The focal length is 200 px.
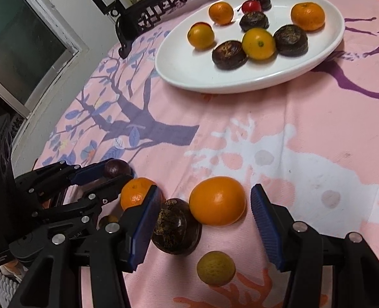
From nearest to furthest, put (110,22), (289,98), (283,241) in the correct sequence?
1. (283,241)
2. (289,98)
3. (110,22)

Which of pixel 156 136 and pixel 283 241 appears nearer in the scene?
pixel 283 241

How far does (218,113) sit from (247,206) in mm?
96

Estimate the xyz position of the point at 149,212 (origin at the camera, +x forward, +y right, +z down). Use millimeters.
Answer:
(97, -21, 30)

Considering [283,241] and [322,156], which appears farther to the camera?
[322,156]

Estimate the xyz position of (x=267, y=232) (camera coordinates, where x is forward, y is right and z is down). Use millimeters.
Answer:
(87, 37, 39)

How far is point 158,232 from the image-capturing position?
13.8 cm

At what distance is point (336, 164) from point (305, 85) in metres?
0.086

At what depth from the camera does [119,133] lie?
0.251 metres

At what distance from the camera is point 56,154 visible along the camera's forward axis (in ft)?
1.165

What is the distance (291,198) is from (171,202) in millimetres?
88

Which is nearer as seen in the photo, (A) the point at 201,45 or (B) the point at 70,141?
(A) the point at 201,45

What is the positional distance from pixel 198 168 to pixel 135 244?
108 millimetres

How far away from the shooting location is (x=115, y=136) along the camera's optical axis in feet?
0.829

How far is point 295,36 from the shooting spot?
0.155 meters

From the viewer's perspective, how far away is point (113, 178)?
18.6 centimetres

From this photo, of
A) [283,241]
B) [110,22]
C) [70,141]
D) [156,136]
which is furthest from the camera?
[110,22]

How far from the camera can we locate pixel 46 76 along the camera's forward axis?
0.986 m

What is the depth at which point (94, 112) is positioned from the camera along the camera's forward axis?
346mm

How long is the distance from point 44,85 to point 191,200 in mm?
1368

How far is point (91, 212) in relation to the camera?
5.73 inches

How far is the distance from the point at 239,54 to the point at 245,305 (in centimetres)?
23.0

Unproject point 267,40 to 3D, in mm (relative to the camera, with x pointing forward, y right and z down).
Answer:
(162, 75, -111)
